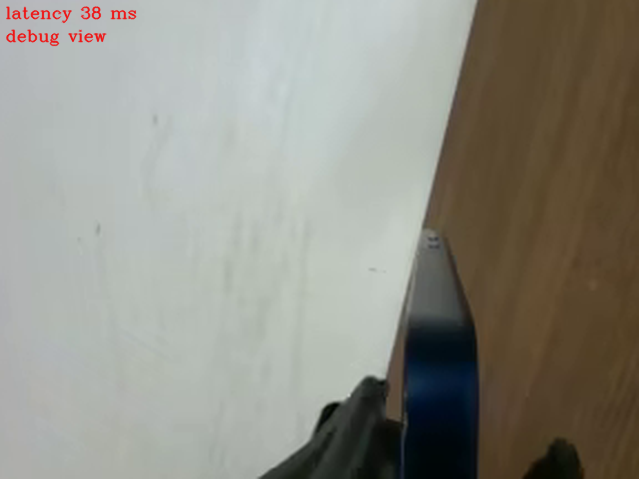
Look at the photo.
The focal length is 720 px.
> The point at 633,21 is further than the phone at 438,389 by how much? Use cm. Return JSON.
{"value_cm": 31}
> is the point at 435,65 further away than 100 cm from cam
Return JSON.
{"value": false}
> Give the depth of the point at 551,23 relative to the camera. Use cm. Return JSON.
{"value_cm": 44}
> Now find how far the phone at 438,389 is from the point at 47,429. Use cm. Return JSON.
{"value_cm": 45}
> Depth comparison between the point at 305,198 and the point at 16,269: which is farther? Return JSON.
{"value": "point at 305,198"}
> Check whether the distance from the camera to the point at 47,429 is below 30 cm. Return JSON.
{"value": false}
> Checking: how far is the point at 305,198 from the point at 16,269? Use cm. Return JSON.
{"value_cm": 18}
